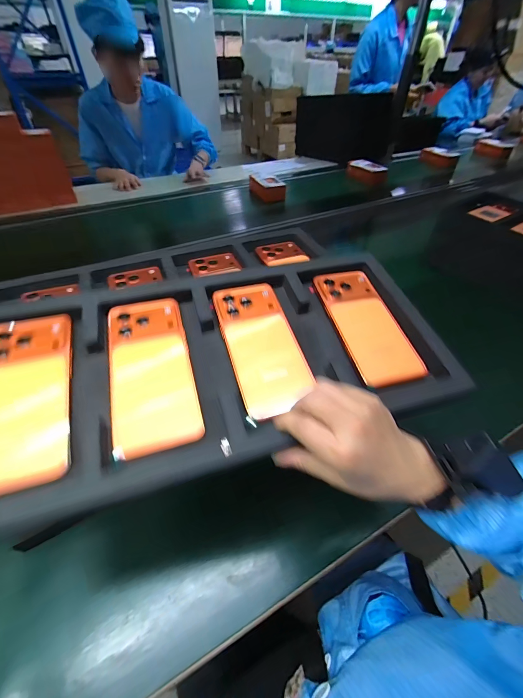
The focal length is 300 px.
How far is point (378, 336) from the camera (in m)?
0.352
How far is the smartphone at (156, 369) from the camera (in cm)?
29.9
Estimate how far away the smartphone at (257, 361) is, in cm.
32.4
